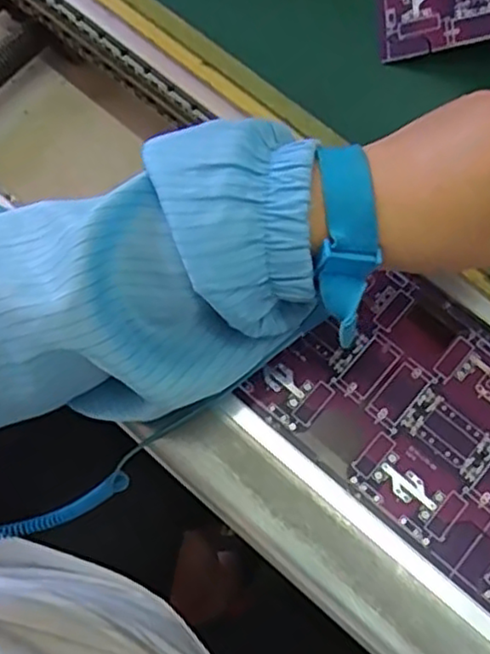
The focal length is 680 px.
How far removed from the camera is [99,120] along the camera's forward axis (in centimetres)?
52.2

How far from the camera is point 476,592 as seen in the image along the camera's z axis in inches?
12.36

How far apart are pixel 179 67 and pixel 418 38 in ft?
0.461

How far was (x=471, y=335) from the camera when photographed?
35.5 centimetres

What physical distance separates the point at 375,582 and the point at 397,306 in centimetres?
14.1

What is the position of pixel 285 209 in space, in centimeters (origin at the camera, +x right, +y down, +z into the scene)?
(1.6, -4.4, 26.2)

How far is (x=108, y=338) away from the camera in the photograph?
0.268m

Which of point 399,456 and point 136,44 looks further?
point 136,44

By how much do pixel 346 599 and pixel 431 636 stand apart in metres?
0.041

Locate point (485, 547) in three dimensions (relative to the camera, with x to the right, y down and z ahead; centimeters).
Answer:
(11.7, 10.7, 32.1)

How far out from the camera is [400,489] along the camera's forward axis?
13.02 inches

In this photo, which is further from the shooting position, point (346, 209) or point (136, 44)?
point (136, 44)

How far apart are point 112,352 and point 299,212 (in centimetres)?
9.0

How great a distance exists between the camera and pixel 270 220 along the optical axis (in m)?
0.262

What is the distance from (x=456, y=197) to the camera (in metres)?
0.257

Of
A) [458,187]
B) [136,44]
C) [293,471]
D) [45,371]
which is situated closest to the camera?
[458,187]

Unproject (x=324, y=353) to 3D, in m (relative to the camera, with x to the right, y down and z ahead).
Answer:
(0.042, 0.014, 0.354)

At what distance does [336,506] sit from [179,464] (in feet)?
0.258

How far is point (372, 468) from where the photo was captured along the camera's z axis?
335mm

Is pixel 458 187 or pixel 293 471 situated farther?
pixel 293 471

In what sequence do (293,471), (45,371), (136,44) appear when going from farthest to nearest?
(136,44) → (293,471) → (45,371)

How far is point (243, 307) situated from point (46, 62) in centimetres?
35.8

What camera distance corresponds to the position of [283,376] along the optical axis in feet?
1.158
